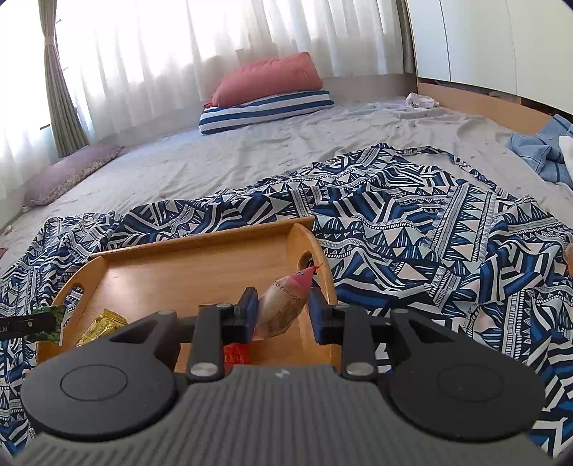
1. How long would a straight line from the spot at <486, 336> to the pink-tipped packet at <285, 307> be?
Roughly 19.6cm.
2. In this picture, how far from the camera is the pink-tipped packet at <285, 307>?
Roughly 13.0cm.
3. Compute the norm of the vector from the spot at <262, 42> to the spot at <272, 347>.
Roughly 157.8cm.
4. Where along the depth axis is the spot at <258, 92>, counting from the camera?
Roughly 112.9cm.
